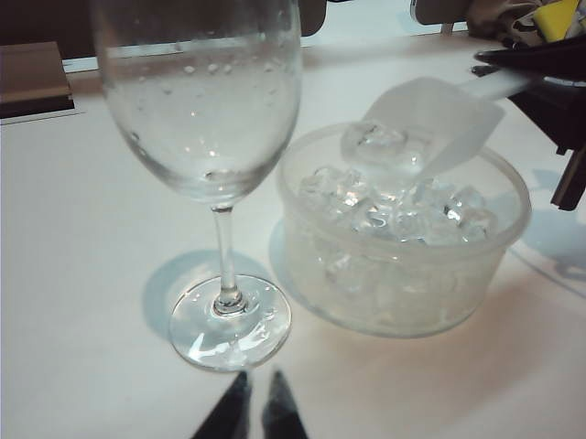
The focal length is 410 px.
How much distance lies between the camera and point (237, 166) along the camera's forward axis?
0.551 ft

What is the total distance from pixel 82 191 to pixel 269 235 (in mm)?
173

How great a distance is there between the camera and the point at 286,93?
0.525ft

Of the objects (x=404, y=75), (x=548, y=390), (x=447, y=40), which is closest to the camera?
(x=548, y=390)

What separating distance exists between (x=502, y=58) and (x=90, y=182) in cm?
34.1

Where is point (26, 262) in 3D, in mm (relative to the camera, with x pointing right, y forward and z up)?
(-191, 290, -29)

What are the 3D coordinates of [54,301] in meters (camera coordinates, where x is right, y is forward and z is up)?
(-0.156, 0.264, -0.051)

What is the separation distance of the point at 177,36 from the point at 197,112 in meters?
0.026

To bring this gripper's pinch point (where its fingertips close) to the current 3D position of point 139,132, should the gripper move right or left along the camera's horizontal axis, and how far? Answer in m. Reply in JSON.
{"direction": "left", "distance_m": 0.052}

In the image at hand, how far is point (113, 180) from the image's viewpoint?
37.7 cm

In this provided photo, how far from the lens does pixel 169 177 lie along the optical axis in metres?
0.171

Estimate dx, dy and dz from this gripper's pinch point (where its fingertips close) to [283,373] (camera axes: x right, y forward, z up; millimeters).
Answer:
(0, 135, -47)

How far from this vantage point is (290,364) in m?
0.234

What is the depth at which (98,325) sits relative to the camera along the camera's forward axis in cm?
25.1

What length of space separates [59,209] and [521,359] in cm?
35.1

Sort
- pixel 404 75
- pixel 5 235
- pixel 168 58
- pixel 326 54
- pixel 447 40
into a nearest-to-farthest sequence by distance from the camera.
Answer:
pixel 168 58
pixel 5 235
pixel 404 75
pixel 326 54
pixel 447 40

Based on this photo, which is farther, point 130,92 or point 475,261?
point 475,261

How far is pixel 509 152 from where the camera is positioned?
45.0 cm

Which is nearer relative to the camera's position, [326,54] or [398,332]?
[398,332]

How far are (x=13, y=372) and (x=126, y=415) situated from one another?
7.2 centimetres

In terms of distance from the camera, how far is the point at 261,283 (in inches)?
11.05

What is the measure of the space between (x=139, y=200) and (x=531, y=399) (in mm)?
312

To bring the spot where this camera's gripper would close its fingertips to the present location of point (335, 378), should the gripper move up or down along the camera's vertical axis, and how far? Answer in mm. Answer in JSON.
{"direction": "down", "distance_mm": 49}

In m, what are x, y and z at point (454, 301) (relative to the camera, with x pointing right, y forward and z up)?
(0.096, 0.259, -0.050)

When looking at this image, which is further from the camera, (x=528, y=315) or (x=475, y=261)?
(x=528, y=315)

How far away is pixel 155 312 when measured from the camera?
26.0cm

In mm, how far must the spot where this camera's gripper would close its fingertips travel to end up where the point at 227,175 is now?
96
